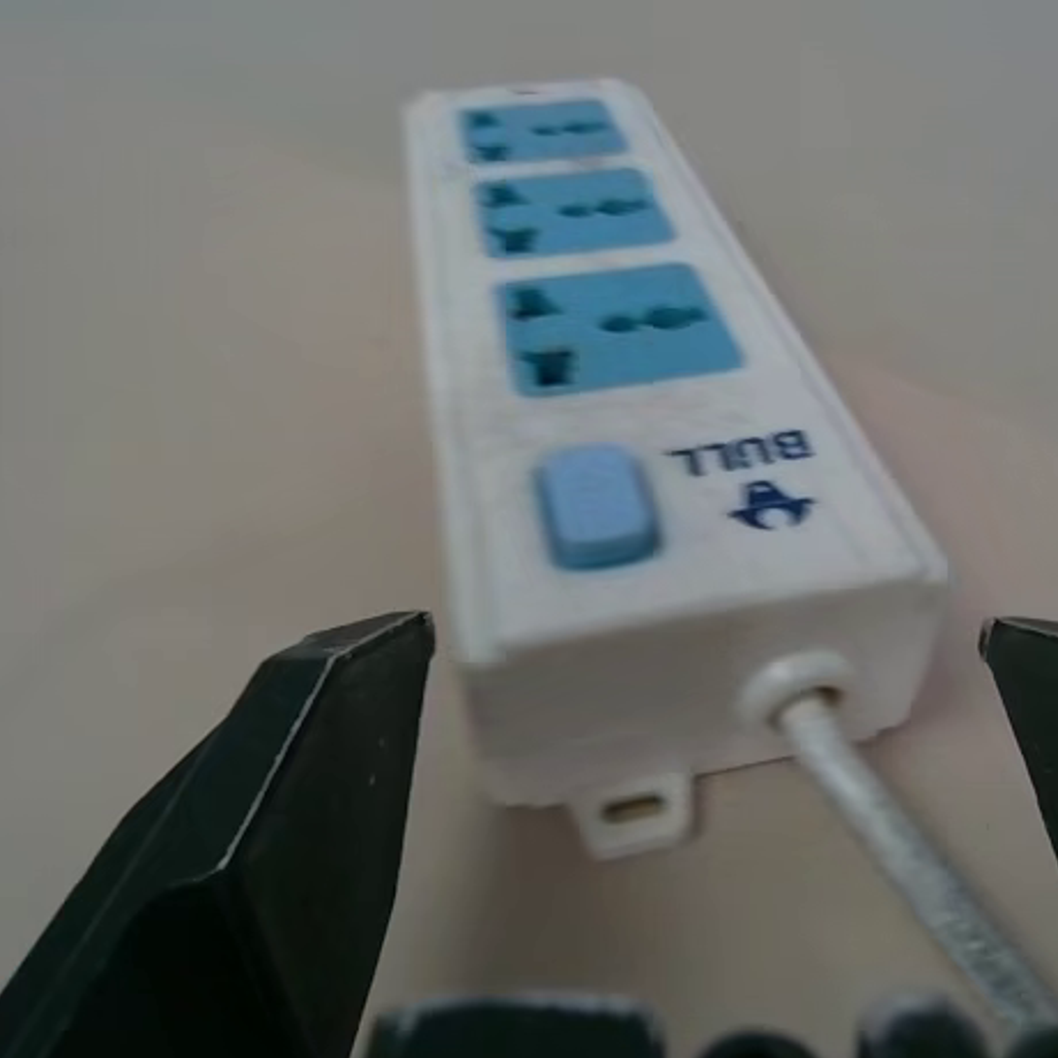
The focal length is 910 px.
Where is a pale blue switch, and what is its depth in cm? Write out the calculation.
Pixel: (599, 516)
Opposite edges: (541, 515), (649, 497)
Apparent size = √((649 − 541)² + (515 − 497)²) = 109 px
Physical size ≈ 1.4 cm
Distance from the camera = focal length × physical size ÷ apparent size = 910 × 1.4 ÷ 109 = 11.7 cm
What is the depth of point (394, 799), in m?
0.088
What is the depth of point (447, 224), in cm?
17.0
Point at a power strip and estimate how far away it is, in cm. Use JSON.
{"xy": [686, 550], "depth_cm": 11.3}
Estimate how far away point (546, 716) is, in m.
0.113
